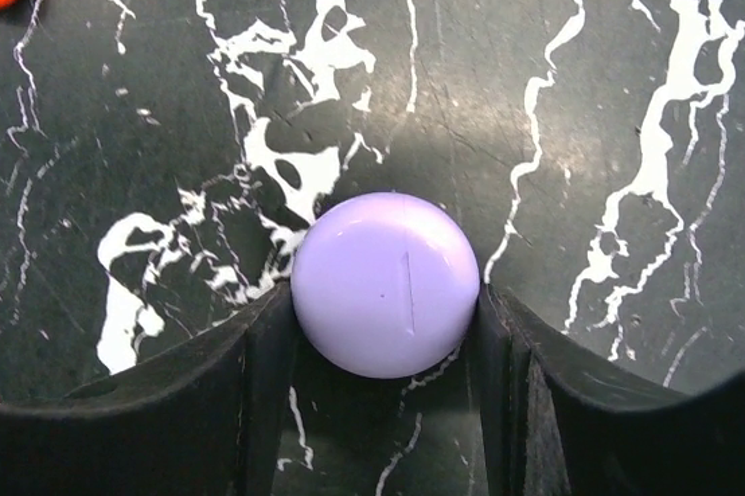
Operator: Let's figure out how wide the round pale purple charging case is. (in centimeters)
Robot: 4.6
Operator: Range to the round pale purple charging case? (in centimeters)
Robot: 12.8
